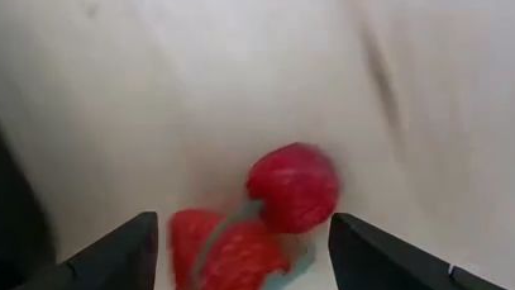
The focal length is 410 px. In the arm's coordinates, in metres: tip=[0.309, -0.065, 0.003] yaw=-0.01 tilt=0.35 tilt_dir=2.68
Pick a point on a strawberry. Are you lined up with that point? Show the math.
Strawberry: at (225, 269)
Spot straight below the gripper: (247, 233)
Offset right in the image ≈ -0.001 m
Offset up in the image ≈ -0.003 m
Image right, in the arm's axes = (cos(yaw), sin(yaw)) = (cos(-0.01), sin(-0.01)) = (1.000, -0.010)
Image up, in the arm's axes = (-sin(yaw), cos(yaw)) = (0.010, 1.000)
Move = offset right × image right + offset up × image up = -0.001 × (1.000, -0.010) + (-0.003) × (0.010, 1.000) = (-0.001, -0.003) m
New position = tip + move = (0.309, -0.065) + (-0.001, -0.003) = (0.308, -0.068) m
Length of the move = √((-0.001)² + (-0.003)²) = 0.003 m
Lined up (within 0.02 m)? 0.003 < 0.02, so yes
